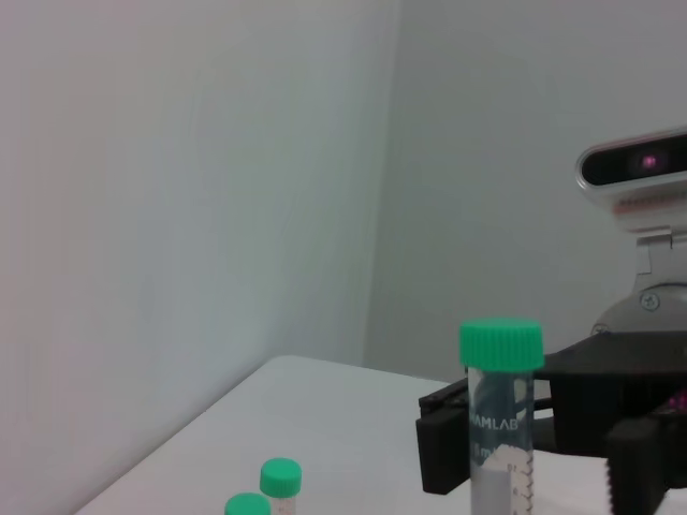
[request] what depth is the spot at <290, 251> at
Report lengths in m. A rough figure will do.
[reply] Around 0.81 m.
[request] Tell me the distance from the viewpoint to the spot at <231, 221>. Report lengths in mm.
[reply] The spot at <231, 221> sits about 668 mm away.
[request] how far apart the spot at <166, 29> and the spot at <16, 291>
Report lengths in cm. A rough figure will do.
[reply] About 24 cm.
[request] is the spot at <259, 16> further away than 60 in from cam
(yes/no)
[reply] no
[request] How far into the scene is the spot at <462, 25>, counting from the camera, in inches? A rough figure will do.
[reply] That's 39 in.
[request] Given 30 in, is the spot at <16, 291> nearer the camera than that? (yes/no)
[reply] yes
